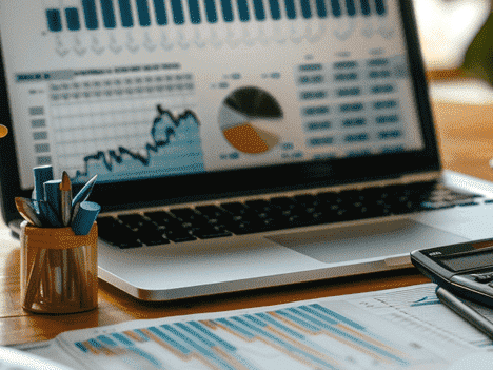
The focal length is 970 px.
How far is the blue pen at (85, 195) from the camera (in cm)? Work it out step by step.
Opposite edges: (97, 175), (71, 211)
Physical size across the line of sight ≈ 3.0 cm
Size in pixels = sqrt((97 - 71)^2 + (211 - 175)^2) = 44 px
Distance = focal length * physical size / size in pixels = 970 * 3.0 / 44 = 66.1 cm
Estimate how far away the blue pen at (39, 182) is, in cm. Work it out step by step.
Opposite edges: (43, 165), (42, 200)
Physical size across the line of sight ≈ 2.4 cm
Size in pixels = sqrt((43 - 42)^2 + (200 - 165)^2) = 35 px
Distance = focal length * physical size / size in pixels = 970 * 2.4 / 35 = 66.5 cm
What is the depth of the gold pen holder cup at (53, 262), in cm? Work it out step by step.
Opposite edges: (58, 228), (58, 314)
Physical size across the line of sight ≈ 5.7 cm
Size in pixels = 314 - 228 = 86 px
Distance = focal length * physical size / size in pixels = 970 * 5.7 / 86 = 64.3 cm
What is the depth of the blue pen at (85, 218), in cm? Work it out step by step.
Opposite edges: (91, 201), (77, 235)
Physical size across the line of sight ≈ 2.4 cm
Size in pixels = sqrt((91 - 77)^2 + (235 - 201)^2) = 37 px
Distance = focal length * physical size / size in pixels = 970 * 2.4 / 37 = 62.9 cm
